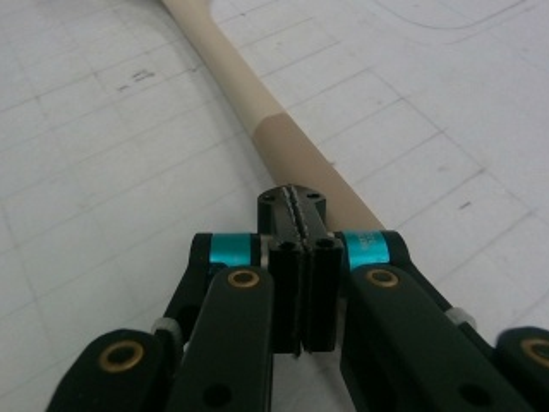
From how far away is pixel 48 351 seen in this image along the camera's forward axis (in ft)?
0.309

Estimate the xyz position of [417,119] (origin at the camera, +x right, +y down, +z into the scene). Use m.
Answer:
(0.052, -0.032, 0.139)

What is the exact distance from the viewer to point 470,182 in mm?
126

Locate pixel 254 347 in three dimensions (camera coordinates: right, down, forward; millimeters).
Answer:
(-3, 20, 51)

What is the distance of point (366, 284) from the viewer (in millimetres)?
65

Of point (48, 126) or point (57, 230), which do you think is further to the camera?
point (48, 126)

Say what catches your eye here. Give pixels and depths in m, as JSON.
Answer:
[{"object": "handle", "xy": [247, 78], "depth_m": 0.140}]

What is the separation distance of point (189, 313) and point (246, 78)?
0.322 ft

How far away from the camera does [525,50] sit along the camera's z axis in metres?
0.160

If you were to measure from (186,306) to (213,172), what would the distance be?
2.50 inches

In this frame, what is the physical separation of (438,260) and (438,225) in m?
0.011

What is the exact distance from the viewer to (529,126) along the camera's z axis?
0.140 metres

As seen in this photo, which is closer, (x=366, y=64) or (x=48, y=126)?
(x=48, y=126)

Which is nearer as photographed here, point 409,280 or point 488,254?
point 409,280

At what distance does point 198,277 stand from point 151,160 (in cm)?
6.6

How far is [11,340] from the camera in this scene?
0.095 metres

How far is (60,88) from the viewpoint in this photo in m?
0.141

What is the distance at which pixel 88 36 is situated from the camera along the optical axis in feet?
0.511
